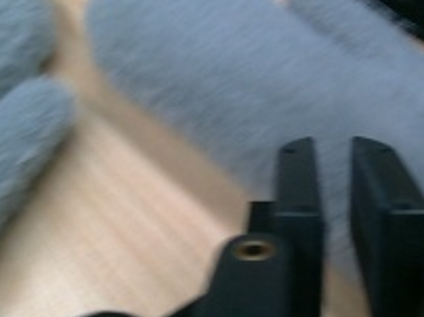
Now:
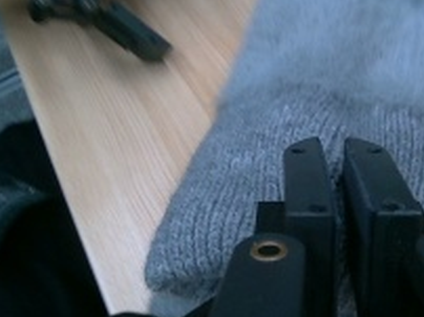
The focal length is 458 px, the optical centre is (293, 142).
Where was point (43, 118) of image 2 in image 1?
out of view
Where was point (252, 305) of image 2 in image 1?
on the gripper
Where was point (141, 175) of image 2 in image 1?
out of view
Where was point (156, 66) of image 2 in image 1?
out of view
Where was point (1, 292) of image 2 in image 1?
out of view
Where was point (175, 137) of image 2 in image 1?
out of view
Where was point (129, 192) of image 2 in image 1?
out of view
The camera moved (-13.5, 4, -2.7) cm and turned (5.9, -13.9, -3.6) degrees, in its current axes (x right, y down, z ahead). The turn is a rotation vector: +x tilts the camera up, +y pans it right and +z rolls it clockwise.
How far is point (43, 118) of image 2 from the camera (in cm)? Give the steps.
Match in image 1: out of view, so can't triangulate
Estimated depth ≈ 26.2 cm
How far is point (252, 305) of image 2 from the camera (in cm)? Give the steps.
Match in image 1: it moves with the camera, so can't triangulate
Estimated depth ≈ 5.8 cm
